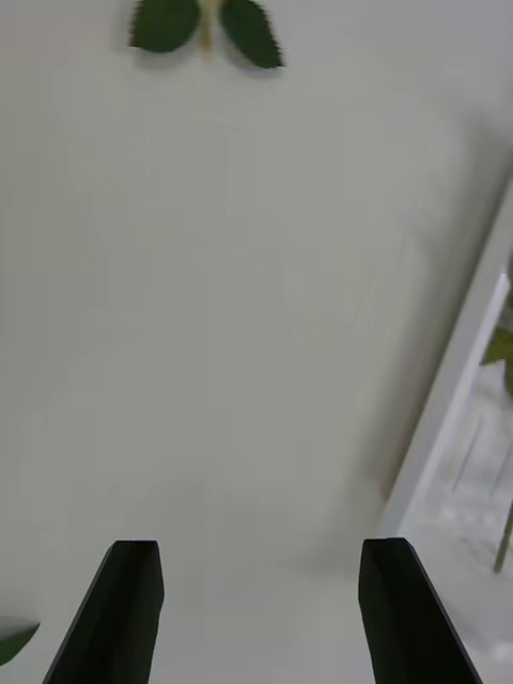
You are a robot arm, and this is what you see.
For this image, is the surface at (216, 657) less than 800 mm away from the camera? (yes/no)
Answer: yes
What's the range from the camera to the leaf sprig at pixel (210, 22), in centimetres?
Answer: About 23.5 cm.
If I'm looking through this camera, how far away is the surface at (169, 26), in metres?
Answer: It's 0.223 m away.
